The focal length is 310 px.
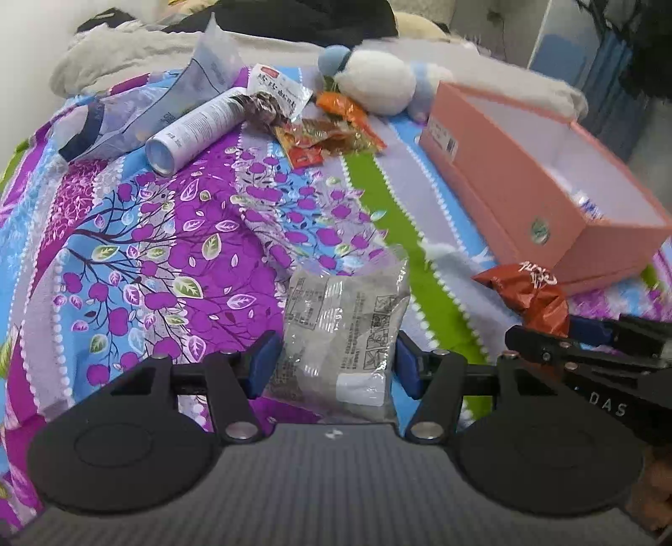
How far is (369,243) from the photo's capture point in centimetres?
30.7

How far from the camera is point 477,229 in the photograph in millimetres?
351

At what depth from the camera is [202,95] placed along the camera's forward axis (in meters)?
0.376

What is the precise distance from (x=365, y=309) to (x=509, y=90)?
0.868 meters

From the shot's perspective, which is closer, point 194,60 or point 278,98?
point 194,60

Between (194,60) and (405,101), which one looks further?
(405,101)

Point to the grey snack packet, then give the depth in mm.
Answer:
(342, 332), 146 mm

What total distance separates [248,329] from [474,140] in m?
0.328

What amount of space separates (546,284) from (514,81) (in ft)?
2.940

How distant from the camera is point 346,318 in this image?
150 millimetres

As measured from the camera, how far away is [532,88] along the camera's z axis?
0.748 meters

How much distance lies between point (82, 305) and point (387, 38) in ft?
3.460

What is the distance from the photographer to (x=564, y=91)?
0.817m

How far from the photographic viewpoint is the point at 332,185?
37.9 cm

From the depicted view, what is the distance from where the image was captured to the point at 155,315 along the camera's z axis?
0.219 m

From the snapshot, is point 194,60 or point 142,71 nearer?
point 194,60

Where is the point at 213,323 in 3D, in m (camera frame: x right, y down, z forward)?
(-0.096, 0.047, 0.231)

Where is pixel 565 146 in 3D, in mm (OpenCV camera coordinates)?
(471, -240, 482)
